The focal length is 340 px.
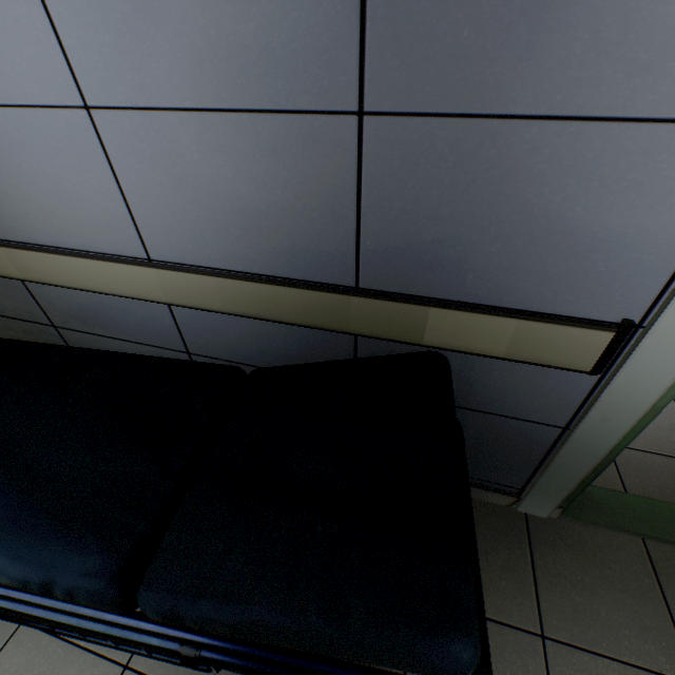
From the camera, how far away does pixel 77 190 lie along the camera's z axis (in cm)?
118

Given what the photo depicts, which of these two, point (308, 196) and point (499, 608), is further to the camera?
point (499, 608)

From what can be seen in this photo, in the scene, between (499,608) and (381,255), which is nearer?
(381,255)

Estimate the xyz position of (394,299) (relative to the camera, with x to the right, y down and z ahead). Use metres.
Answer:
(0.18, -0.12, 1.05)

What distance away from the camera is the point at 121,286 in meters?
1.36

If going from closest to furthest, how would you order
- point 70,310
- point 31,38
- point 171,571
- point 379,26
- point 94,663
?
point 379,26 < point 171,571 < point 31,38 < point 94,663 < point 70,310

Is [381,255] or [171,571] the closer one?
[171,571]

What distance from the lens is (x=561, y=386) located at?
116cm

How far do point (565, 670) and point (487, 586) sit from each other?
321 millimetres

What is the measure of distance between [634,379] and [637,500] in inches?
42.8

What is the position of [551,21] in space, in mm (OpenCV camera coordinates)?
(402, -594, 635)

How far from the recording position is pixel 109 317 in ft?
5.28

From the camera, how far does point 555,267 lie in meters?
0.91

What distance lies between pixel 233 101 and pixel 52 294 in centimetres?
139

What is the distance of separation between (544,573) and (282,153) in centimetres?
192

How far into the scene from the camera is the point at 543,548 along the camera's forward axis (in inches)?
60.3

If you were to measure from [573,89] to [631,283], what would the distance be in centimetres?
51

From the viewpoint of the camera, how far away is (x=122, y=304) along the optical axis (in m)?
1.51

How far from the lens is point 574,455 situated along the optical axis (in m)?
1.31

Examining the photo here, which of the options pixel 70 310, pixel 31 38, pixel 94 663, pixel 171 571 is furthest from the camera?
pixel 70 310

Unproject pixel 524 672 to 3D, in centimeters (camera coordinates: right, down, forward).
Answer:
(68, 122, 123)

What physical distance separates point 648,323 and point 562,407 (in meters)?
0.41

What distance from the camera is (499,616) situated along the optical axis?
1.35 meters
